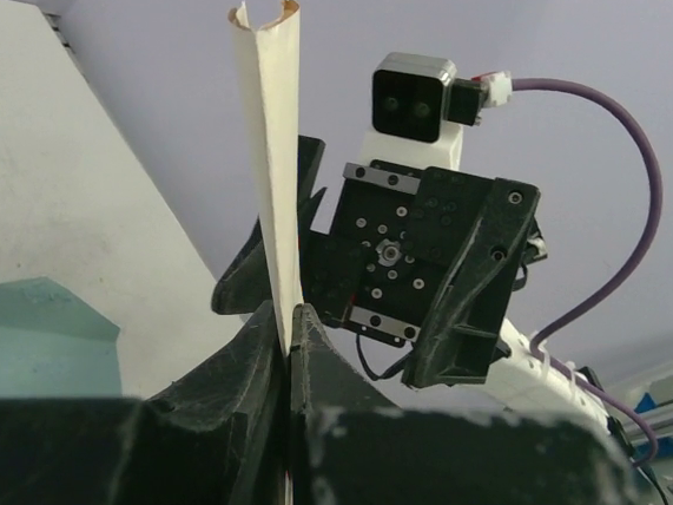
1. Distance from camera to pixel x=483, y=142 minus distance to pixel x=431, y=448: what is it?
75.8 cm
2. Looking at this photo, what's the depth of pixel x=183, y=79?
82.1 cm
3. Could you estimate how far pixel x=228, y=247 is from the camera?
87.9 cm
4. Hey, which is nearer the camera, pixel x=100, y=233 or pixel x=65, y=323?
pixel x=65, y=323
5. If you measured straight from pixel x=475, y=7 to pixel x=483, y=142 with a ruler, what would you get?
19.0 cm
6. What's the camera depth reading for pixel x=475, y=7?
73.3 cm
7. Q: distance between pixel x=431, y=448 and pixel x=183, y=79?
88.1 cm
